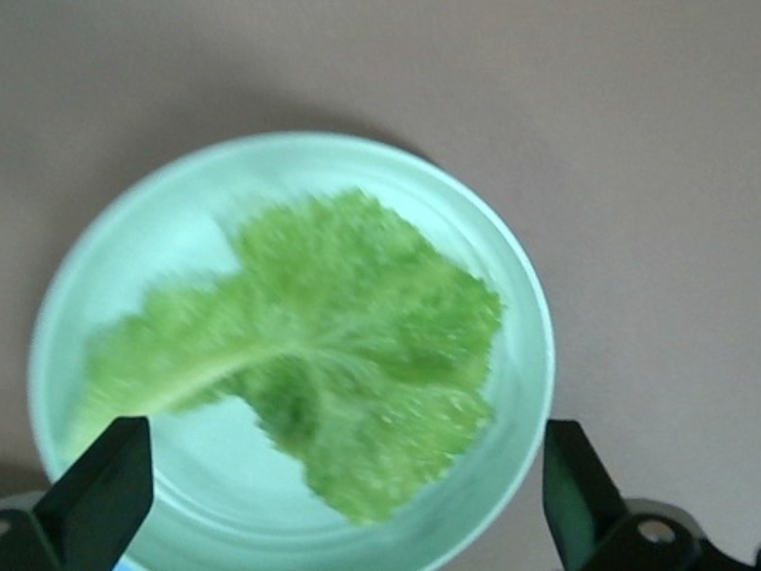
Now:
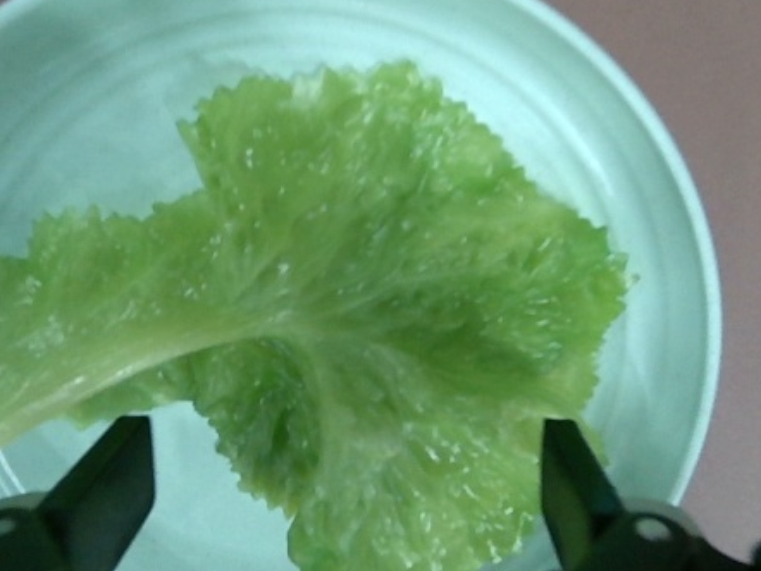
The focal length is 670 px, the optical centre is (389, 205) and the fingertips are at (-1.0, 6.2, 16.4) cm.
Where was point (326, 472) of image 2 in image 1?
[322, 430]
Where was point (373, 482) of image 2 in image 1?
[350, 435]
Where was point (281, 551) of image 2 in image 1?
[299, 482]
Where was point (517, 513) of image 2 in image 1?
[441, 453]
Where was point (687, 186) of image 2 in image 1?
[525, 254]
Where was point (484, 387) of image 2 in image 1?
[417, 378]
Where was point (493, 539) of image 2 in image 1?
[427, 469]
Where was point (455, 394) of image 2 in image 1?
[398, 383]
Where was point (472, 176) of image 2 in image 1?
[401, 252]
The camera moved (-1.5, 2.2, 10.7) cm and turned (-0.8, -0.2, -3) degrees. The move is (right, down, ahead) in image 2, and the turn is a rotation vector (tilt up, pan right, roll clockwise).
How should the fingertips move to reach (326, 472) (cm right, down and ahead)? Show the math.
Same point in image 1: (322, 430)
Lens distortion: small
Without the rotation = (322, 430) rotated by (0.8, 0.2, 3) degrees = (313, 416)
Parallax in y = 416 − 472 = -56 px
Pixels from centre = 416 − 205 = 211 px
Depth = (focal length × move down − pixels from centre × move ahead) ÷ parallax = (670 × 2.2 − 211 × 10.7) ÷ (-56) = (1474 − 2257.7) ÷ (-56) = -783.7 ÷ (-56) = 14.0 cm
Right of the camera = (x − centre x) × depth ÷ focal length = (326 − 389) × 14.0 ÷ 670 = -1.3 cm
Down from the camera = (y − centre y) × depth ÷ focal length = (472 − 205) × 14.0 ÷ 670 = 5.6 cm
From the fingertips = (right, down, depth) − fingertips = (-1.3, 5.6, 14.0) − (-1.0, 6.2, 16.4) = (-0.3, -0.6, -2.4) cm
Between the fingers? yes
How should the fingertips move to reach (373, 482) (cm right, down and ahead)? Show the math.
Same point in image 1: (350, 435)
Lens distortion: small
Without the rotation = (350, 435) rotated by (0.8, 0.2, 3) degrees = (341, 422)
Parallax in y = 422 − 482 = -60 px
Pixels from centre = 422 − 205 = 217 px
Depth = (focal length × move down − pixels from centre × move ahead) ÷ parallax = (670 × 2.2 − 217 × 10.7) ÷ (-60) = (1474 − 2321.9) ÷ (-60) = -847.9 ÷ (-60) = 14.1 cm
Right of the camera = (x − centre x) × depth ÷ focal length = (373 − 389) × 14.1 ÷ 670 = -0.3 cm
Down from the camera = (y − centre y) × depth ÷ focal length = (482 − 205) × 14.1 ÷ 670 = 5.8 cm
From the fingertips = (right, down, depth) − fingertips = (-0.3, 5.8, 14.1) − (-1.0, 6.2, 16.4) = (0.7, -0.4, -2.3) cm
Between the fingers? yes
